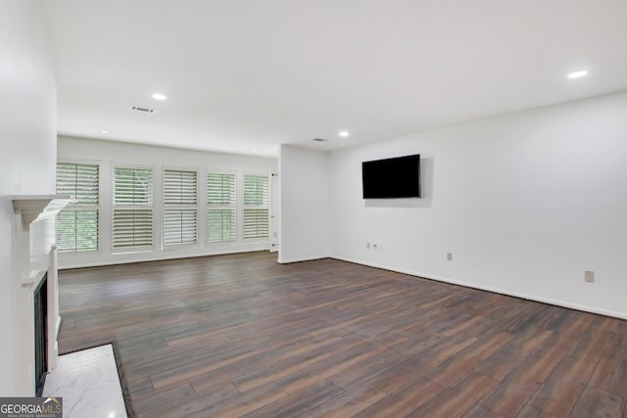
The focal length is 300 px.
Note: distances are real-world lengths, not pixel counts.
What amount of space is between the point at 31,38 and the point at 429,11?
7.32 ft

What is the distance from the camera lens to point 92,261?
19.1 feet

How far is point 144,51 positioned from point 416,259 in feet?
15.4

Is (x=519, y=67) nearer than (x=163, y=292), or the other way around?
(x=519, y=67)

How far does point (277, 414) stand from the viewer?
176cm

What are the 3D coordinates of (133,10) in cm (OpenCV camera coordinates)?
(-115, -128, 194)

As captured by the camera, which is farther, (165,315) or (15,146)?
(165,315)

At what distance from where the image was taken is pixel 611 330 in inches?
115

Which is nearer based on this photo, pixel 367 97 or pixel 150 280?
pixel 367 97

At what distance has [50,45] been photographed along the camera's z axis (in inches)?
86.7

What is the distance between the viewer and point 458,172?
4.59 metres

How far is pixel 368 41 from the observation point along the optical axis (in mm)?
2305

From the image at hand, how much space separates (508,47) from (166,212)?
6.50 metres

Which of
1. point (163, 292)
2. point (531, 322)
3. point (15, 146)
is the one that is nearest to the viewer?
point (15, 146)

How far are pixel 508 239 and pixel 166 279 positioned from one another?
515 centimetres

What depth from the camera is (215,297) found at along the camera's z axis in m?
3.99

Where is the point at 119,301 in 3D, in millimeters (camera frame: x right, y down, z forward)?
(-2458, 1164, 3814)

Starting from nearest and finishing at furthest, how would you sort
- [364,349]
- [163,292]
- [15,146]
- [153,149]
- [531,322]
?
[15,146]
[364,349]
[531,322]
[163,292]
[153,149]

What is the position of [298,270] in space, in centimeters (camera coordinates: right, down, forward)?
(-28, 114, 557)

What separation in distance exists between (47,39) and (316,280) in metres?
4.08

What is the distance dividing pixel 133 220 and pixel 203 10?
5477 millimetres

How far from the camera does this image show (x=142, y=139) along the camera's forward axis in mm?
5832

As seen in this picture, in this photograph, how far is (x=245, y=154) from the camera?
7.57m
